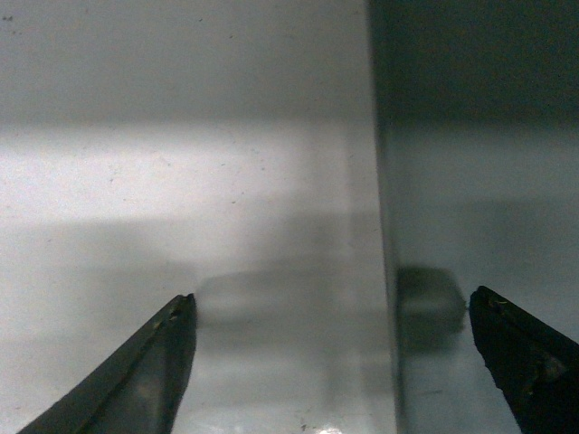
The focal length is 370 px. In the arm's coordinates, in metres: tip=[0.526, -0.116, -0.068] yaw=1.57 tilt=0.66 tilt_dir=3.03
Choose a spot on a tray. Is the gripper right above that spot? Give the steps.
Tray: at (479, 182)
Spot straight below the gripper: (327, 305)
Offset right in the image ≈ 0.046 m
Offset up in the image ≈ 0.035 m
Image right, in the arm's axes = (cos(yaw), sin(yaw)) = (cos(1.57), sin(1.57)) = (0.001, 1.000)
Image up, in the arm's axes = (-sin(yaw), cos(yaw)) = (-1.000, 0.001)
Move = offset right · image right + offset up · image up = 0.046 · (0.001, 1.000) + 0.035 · (-1.000, 0.001) = (-0.035, 0.046) m
Goal = tip + move = (0.526, -0.116) + (-0.035, 0.046) = (0.491, -0.070) m
Distance to move = √((-0.035)² + 0.046²) = 0.058 m
Lined up (within 0.02 m)? 0.058 ≥ 0.02, so no
